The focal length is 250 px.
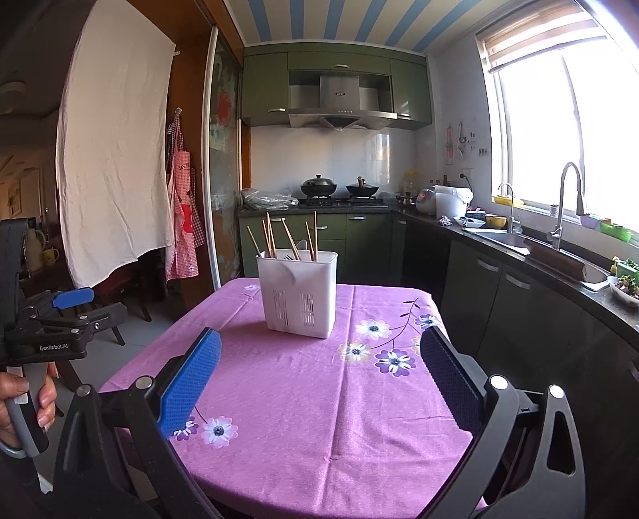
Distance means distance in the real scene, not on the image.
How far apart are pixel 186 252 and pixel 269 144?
1.490 metres

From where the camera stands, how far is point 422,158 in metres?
2.193

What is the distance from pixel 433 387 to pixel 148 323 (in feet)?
7.052

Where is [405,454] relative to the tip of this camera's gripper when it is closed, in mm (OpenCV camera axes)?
(105, 194, 85)

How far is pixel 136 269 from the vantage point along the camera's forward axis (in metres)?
1.695

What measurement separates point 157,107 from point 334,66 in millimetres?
1528

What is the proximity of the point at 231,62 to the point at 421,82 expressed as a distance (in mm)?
1729

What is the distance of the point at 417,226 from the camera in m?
1.526

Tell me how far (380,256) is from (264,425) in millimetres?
1951

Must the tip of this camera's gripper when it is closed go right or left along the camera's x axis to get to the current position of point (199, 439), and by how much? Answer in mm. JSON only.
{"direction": "left", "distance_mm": 155}

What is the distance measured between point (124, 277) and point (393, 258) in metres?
2.228

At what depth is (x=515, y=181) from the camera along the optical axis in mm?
1230

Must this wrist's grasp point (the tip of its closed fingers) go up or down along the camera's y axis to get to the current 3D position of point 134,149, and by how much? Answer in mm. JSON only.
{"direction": "up", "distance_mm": 641}

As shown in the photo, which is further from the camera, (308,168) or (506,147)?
(308,168)

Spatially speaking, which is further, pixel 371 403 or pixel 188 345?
pixel 188 345

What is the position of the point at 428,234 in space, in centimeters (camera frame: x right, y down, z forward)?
(67.1, -17.2, 138.3)

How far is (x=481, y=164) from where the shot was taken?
142.2cm

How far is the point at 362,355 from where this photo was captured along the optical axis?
411mm

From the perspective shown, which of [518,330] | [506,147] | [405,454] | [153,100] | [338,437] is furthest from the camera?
[506,147]

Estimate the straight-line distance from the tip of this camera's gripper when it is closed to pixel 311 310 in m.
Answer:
0.322

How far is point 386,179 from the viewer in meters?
2.426

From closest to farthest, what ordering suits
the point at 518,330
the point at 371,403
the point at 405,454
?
the point at 405,454 → the point at 371,403 → the point at 518,330

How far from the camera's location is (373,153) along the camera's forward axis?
233.6 centimetres

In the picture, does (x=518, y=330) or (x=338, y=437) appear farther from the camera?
(x=518, y=330)

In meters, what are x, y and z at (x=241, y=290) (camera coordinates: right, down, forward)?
(-0.220, 0.078, 0.685)

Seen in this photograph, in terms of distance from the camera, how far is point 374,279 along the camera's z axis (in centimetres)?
217.7

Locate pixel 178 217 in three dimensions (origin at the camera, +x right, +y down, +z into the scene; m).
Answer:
(-0.816, -0.270, 1.264)
